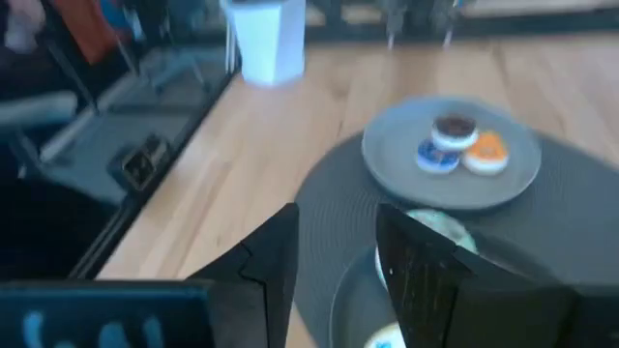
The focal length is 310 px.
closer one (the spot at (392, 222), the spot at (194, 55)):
The spot at (392, 222)
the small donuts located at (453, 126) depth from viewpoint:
0.364 m
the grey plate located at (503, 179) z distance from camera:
0.341 m
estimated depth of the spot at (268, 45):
0.524 m
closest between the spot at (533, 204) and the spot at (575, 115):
The spot at (533, 204)
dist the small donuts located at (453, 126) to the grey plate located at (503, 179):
0.080 m
